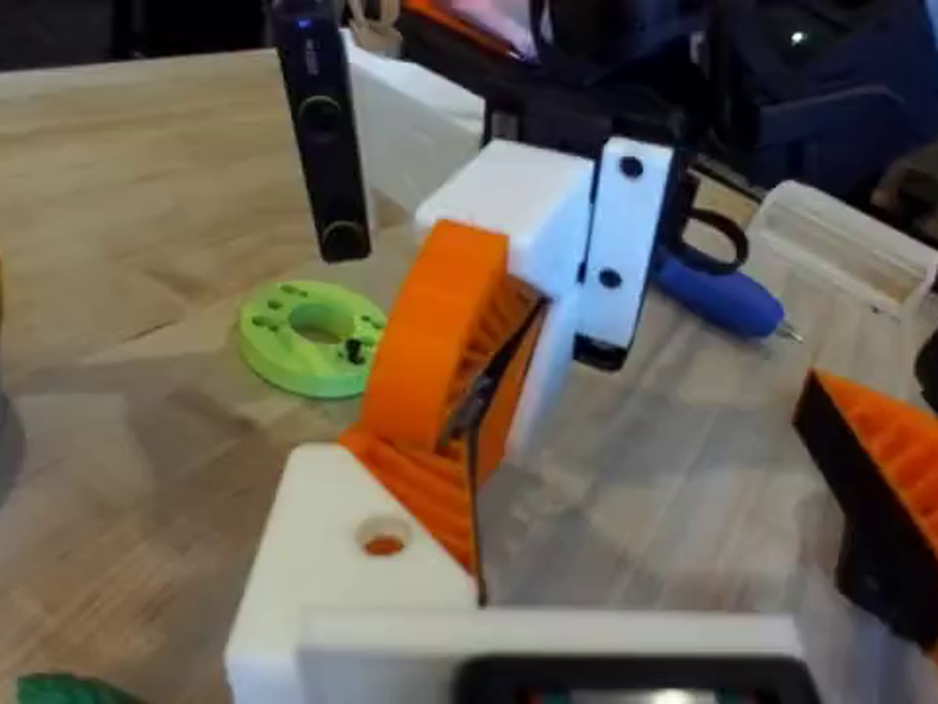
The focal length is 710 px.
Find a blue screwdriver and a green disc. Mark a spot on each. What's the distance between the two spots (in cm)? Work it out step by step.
Blue screwdriver: at (727, 300), depth: about 58.9 cm
Green disc: at (311, 325), depth: about 43.6 cm
Difference across the image: about 31.1 cm
Depth difference = 58.9 - 43.6 = 15.3 cm
Total distance = sqrt(difference across the image^2 + depth difference^2) = sqrt(31.1^2 + 15.3^2) = 34.7 cm
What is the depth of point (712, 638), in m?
0.096
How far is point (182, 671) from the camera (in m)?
0.266
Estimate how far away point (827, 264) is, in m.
0.787
